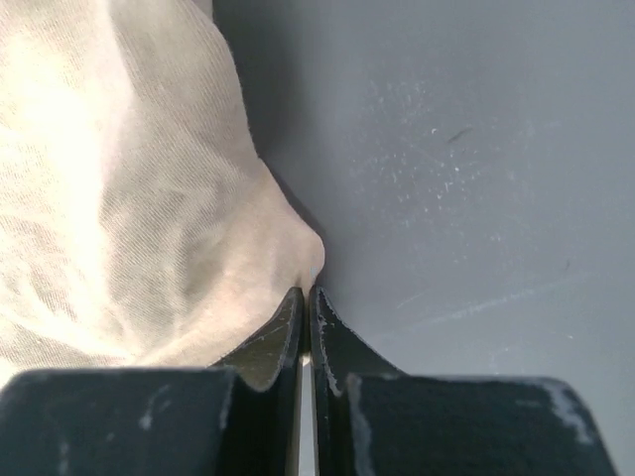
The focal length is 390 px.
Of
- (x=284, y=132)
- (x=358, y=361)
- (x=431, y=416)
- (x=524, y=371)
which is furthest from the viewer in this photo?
(x=524, y=371)

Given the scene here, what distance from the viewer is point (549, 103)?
12.5 cm

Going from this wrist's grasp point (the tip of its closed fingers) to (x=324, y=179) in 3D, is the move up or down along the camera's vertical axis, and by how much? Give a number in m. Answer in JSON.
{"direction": "up", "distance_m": 0.042}

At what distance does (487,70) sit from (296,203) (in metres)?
0.08

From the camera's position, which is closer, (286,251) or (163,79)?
(163,79)

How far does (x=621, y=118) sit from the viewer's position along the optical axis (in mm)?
125

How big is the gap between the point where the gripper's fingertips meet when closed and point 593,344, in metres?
0.12

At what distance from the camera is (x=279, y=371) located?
72 millimetres

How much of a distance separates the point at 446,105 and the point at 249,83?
0.07 m

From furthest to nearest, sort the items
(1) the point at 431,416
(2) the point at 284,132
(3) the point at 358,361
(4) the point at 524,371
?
(4) the point at 524,371, (2) the point at 284,132, (3) the point at 358,361, (1) the point at 431,416

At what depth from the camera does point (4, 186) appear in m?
0.10

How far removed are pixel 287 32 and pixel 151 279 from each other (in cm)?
8.7

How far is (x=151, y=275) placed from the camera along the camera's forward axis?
113 millimetres

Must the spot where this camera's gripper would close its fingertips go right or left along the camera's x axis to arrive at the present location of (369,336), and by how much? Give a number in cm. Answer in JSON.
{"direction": "right", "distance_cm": 2.5}

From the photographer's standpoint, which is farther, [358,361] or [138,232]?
[138,232]

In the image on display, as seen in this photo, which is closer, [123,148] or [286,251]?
[123,148]

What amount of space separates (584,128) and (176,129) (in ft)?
0.42

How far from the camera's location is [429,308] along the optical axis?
0.496ft

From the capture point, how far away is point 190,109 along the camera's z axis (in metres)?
0.09

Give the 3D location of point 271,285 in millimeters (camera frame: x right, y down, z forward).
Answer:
(-16, 15, 136)

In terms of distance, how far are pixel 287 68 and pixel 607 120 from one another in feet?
0.35

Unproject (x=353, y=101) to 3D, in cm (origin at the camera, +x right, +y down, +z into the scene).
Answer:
(1.2, -4.6, 12.8)

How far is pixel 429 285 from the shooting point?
0.15 meters

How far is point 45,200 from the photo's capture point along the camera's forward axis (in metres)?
0.11

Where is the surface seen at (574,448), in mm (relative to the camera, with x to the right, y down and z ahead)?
(20, 16, 30)

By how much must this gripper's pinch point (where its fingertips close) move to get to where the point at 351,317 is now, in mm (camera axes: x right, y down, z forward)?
(17, 10, 5)
